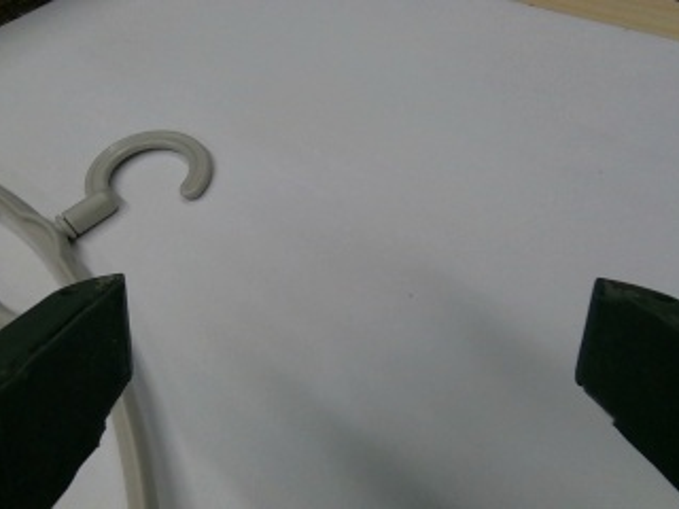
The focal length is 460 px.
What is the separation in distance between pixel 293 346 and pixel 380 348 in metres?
0.034

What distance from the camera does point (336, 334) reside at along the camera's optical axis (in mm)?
186

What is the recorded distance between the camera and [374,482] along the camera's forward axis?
0.505 ft

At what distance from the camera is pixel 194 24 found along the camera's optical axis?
0.335 meters

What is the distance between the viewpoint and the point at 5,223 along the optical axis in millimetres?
226

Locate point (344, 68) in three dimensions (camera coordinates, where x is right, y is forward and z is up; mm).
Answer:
(3, 292, 117)

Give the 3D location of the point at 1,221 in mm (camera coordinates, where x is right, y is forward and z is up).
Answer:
(-176, 227, 17)

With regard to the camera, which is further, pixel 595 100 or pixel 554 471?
pixel 595 100

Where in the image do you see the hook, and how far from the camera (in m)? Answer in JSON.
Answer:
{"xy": [155, 141], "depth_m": 0.253}

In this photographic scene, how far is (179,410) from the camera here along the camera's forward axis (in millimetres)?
169

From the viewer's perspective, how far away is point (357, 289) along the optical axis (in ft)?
0.649

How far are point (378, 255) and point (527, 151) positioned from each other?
0.100 m

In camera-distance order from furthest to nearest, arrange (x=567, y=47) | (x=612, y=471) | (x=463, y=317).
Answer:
(x=567, y=47)
(x=463, y=317)
(x=612, y=471)

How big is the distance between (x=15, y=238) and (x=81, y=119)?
0.303 feet

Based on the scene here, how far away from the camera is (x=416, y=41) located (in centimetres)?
30.6

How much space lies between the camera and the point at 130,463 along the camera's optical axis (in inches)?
6.19

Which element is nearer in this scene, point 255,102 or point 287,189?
point 287,189

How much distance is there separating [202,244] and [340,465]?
0.378ft
